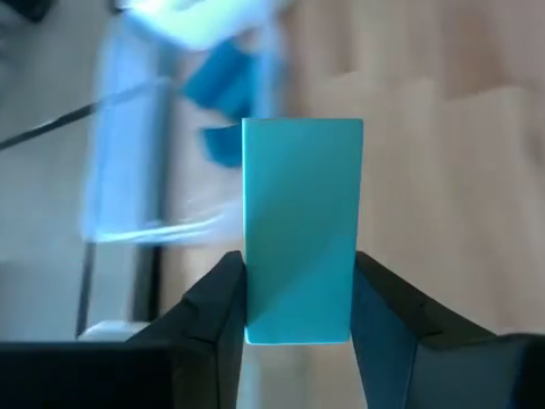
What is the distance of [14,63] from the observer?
2.599 m

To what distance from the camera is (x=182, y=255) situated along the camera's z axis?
12.16 inches

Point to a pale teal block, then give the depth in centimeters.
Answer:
[301, 206], 8.9 centimeters

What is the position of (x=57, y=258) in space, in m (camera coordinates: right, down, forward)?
(-1.087, 0.272, 1.814)

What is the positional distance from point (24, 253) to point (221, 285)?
2.344 m

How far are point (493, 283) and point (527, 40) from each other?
0.463 feet

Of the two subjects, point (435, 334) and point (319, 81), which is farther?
point (319, 81)

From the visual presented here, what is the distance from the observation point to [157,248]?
1.052 ft

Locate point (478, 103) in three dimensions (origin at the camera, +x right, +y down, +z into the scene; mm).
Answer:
(121, -59, 219)

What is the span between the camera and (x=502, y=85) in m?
0.215

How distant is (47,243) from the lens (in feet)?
6.201

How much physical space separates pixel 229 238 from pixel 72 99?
2222mm

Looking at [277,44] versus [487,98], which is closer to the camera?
[487,98]

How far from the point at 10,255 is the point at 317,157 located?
2476 millimetres

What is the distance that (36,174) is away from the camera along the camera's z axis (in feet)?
6.873

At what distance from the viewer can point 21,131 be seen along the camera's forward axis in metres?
2.314

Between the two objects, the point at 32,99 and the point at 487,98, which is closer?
the point at 487,98

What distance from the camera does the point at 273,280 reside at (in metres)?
0.092
